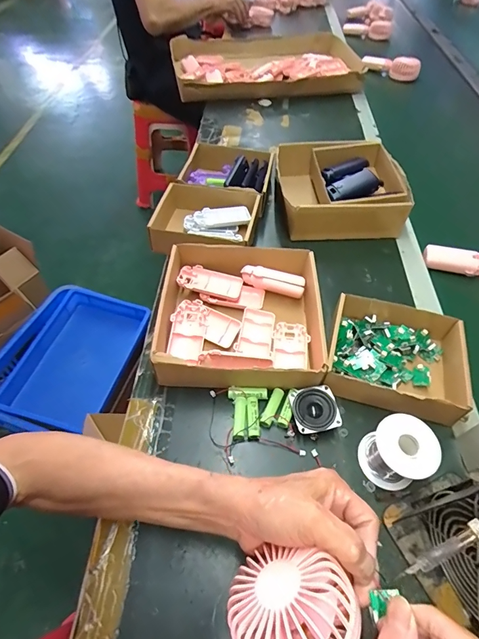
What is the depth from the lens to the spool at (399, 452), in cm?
39.8
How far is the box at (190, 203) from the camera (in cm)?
65.1
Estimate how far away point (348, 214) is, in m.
0.650
